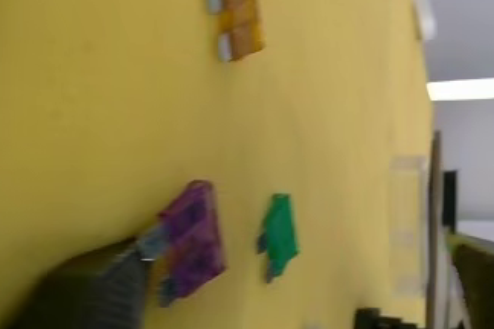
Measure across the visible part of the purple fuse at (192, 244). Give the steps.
Actual span ≈ 2.0 cm
Edge pixels: (192, 183), (192, 293)
Apparent span = 293 - 183 = 110 px
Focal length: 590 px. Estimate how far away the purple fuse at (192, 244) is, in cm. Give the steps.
Depth = focal length × actual span / apparent span = 590 × 2.0 / 110 = 10.7 cm
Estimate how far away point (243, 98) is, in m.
0.137
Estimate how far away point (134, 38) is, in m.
0.094
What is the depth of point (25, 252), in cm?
7.1
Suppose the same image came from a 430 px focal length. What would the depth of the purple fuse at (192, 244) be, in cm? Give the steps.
Depth = focal length × actual span / apparent span = 430 × 2.0 / 110 = 7.8 cm
